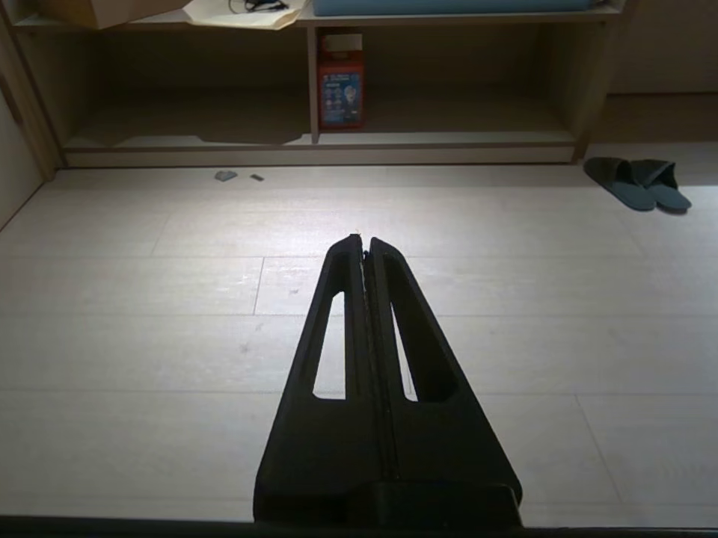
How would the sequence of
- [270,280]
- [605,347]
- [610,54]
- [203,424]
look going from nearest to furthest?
[203,424]
[605,347]
[270,280]
[610,54]

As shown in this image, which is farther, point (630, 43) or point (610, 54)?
point (630, 43)

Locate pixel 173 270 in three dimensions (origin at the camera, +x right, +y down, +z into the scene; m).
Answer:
(-0.445, 0.001, 1.136)

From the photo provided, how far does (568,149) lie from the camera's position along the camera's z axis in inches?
59.89

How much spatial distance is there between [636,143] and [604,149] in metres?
0.12

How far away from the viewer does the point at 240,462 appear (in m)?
0.78

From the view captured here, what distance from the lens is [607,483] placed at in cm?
78.0

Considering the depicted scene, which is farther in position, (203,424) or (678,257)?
(678,257)

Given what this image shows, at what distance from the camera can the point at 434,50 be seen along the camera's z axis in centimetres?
179.3

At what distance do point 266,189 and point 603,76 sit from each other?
0.99 meters

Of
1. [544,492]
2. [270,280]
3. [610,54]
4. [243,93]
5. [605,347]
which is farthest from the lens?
[243,93]

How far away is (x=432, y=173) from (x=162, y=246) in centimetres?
81.3

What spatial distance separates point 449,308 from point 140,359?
0.65m

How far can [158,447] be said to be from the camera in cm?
79.6

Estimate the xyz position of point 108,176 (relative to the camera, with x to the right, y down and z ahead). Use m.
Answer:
(-0.783, -0.290, 1.458)

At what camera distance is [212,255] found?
1.18 metres

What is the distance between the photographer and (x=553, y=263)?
3.893 ft

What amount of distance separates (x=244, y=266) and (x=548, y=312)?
0.69 m

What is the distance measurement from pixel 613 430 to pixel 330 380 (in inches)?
19.20

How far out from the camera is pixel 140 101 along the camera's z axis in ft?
5.62

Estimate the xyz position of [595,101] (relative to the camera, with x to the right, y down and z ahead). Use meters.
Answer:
(0.665, -0.475, 1.426)

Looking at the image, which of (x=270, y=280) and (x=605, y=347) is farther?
(x=270, y=280)

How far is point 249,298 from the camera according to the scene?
42.08 inches
